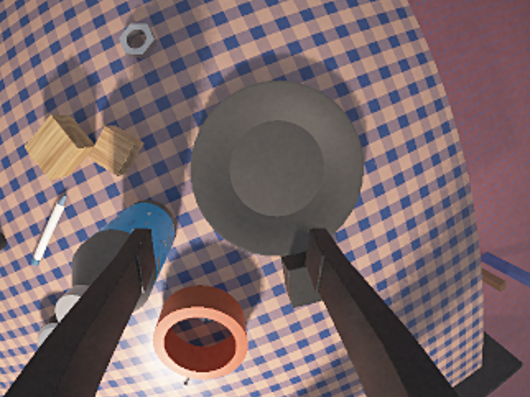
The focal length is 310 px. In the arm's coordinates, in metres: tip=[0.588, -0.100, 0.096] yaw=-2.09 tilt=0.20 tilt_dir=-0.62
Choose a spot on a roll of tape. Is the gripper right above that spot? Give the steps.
Roll of tape: at (201, 356)
Spot straight below the gripper: (226, 191)
Error right in the image ≈ -0.030 m
Error up in the image ≈ -0.194 m
Image right, in the arm's axes = (cos(yaw), sin(yaw)) = (cos(-2.09), sin(-2.09)) = (-0.496, -0.868)
Image up, in the arm's axes = (-sin(yaw), cos(yaw)) = (0.868, -0.496)
Move = error right × image right + error up × image up = -0.030 × (-0.496, -0.868) + (-0.194) × (0.868, -0.496) = (-0.154, 0.122) m
Target = tip + move = (0.588, -0.100) + (-0.154, 0.122) = (0.434, 0.022) m
Length of the move = √((-0.154)² + 0.122²) = 0.196 m
Lined up (within 0.02 m)? 0.196 ≥ 0.02, so no
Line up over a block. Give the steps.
Block: at (298, 280)
Spot straight below the gripper: (226, 191)
Error right in the image ≈ 0.070 m
Error up in the image ≈ -0.083 m
Image right, in the arm's axes = (cos(yaw), sin(yaw)) = (cos(-2.09), sin(-2.09)) = (-0.496, -0.868)
Image up, in the arm's axes = (-sin(yaw), cos(yaw)) = (0.868, -0.496)
Move = error right × image right + error up × image up = 0.070 × (-0.496, -0.868) + (-0.083) × (0.868, -0.496) = (-0.107, -0.020) m
Target = tip + move = (0.588, -0.100) + (-0.107, -0.020) = (0.481, -0.120) m
Length of the move = √((-0.107)² + (-0.020)²) = 0.109 m
Lined up before moving (within 0.02 m)? 0.109 ≥ 0.02, so no
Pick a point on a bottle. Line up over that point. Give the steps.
Bottle: at (112, 241)
Spot straight below the gripper: (226, 191)
Error right in the image ≈ -0.076 m
Error up in the image ≈ -0.012 m
Image right, in the arm's axes = (cos(yaw), sin(yaw)) = (cos(-2.09), sin(-2.09)) = (-0.496, -0.868)
Image up, in the arm's axes = (-sin(yaw), cos(yaw)) = (0.868, -0.496)
Move = error right × image right + error up × image up = -0.076 × (-0.496, -0.868) + (-0.012) × (0.868, -0.496) = (0.027, 0.072) m
Target = tip + move = (0.588, -0.100) + (0.027, 0.072) = (0.615, -0.028) m
Length of the move = √(0.027² + 0.072²) = 0.077 m
Lined up before moving (within 0.02 m)? 0.077 ≥ 0.02, so no
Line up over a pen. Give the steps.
Pen: at (48, 231)
Spot straight below the gripper: (226, 191)
Error right in the image ≈ -0.202 m
Error up in the image ≈ -0.048 m
Image right, in the arm's axes = (cos(yaw), sin(yaw)) = (cos(-2.09), sin(-2.09)) = (-0.496, -0.868)
Image up, in the arm's axes = (-sin(yaw), cos(yaw)) = (0.868, -0.496)
Move = error right × image right + error up × image up = -0.202 × (-0.496, -0.868) + (-0.048) × (0.868, -0.496) = (0.059, 0.199) m
Target = tip + move = (0.588, -0.100) + (0.059, 0.199) = (0.647, 0.099) m
Length of the move = √(0.059² + 0.199²) = 0.208 m
Lined up before moving (within 0.02 m)? 0.208 ≥ 0.02, so no
